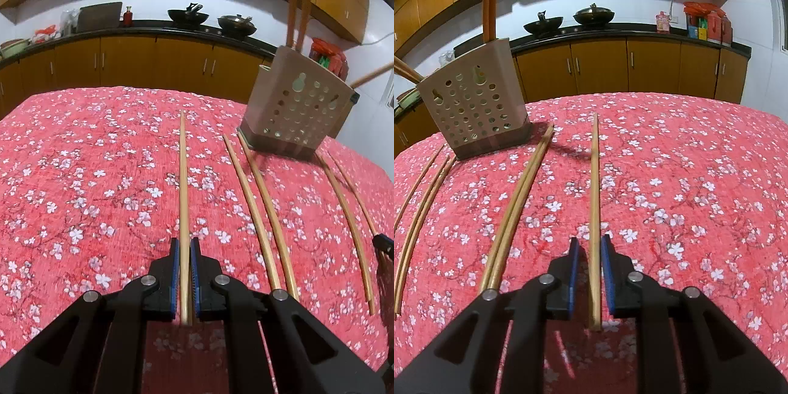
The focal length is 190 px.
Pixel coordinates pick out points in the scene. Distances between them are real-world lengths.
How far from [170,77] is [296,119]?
118.4cm

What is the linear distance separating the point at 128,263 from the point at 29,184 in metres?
0.13

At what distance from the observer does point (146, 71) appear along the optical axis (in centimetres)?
102.9

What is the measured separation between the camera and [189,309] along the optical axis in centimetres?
9.9

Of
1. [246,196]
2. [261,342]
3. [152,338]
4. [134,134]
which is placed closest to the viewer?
[261,342]

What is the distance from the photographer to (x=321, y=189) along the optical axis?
0.715 ft

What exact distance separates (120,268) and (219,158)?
0.502 feet

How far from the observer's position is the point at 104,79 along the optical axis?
100.3cm

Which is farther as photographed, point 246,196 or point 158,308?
point 246,196

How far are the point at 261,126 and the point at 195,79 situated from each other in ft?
3.85

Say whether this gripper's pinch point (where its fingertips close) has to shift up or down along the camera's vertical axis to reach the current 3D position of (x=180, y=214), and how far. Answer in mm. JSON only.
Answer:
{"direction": "up", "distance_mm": 21}

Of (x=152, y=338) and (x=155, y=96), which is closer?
(x=152, y=338)

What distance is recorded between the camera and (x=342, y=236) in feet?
0.56

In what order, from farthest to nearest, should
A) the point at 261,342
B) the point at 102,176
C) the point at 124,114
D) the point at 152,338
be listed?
the point at 124,114 > the point at 102,176 > the point at 152,338 > the point at 261,342

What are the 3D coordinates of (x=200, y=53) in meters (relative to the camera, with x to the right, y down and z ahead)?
(0.043, -0.945, 0.966)

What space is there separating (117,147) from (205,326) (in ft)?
0.60

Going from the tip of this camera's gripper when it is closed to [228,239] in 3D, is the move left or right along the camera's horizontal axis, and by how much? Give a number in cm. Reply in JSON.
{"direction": "right", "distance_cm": 3.4}

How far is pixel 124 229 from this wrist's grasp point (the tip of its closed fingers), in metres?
0.04

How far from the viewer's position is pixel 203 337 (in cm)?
9.2

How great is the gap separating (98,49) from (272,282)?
4.682ft

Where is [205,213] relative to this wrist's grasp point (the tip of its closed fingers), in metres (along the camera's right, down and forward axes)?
(0.016, -0.021, 0.022)

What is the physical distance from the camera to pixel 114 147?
0.18 meters

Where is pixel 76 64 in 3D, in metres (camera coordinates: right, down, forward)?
(-0.813, -0.931, 0.845)

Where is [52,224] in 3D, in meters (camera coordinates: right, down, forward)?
(-0.112, 0.021, 0.113)

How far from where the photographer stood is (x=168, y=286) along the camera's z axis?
0.237ft

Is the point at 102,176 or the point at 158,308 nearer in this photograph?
the point at 158,308

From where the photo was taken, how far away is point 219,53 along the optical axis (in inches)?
38.32
